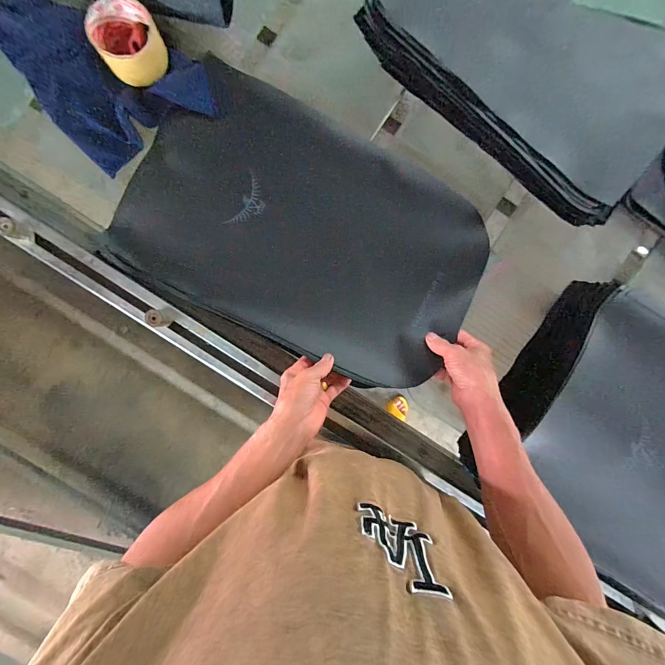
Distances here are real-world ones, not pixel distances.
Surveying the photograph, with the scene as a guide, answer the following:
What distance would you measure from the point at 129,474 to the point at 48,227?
3.547 feet

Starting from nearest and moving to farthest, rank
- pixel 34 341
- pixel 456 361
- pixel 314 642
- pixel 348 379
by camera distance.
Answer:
1. pixel 314 642
2. pixel 456 361
3. pixel 348 379
4. pixel 34 341

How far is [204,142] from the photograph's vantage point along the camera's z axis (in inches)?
17.64

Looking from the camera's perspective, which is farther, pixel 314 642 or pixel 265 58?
pixel 265 58

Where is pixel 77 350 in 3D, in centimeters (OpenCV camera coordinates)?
(-93.6, 6.6, 114.3)

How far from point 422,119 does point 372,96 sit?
0.083 metres

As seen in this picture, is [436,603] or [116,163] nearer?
[436,603]

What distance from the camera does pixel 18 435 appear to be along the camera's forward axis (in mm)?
1117

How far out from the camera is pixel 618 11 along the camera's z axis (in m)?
0.428

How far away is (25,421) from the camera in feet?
3.687

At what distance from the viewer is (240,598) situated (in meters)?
0.182

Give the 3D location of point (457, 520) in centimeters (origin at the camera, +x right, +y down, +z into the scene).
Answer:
(12.9, 19.3, 31.9)

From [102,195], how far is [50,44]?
0.192 m

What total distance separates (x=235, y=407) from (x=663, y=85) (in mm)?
1284

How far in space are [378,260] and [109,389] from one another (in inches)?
47.13

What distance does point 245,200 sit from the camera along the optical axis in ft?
1.509

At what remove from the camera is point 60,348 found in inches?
44.24

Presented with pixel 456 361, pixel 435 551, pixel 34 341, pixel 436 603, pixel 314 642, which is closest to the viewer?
pixel 314 642

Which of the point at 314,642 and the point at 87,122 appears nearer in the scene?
the point at 314,642

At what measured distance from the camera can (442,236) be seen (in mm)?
478

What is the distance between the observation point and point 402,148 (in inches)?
18.76

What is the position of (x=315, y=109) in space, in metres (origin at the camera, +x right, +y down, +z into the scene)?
(-0.025, -0.332, 0.464)

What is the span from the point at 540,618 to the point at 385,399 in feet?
3.132
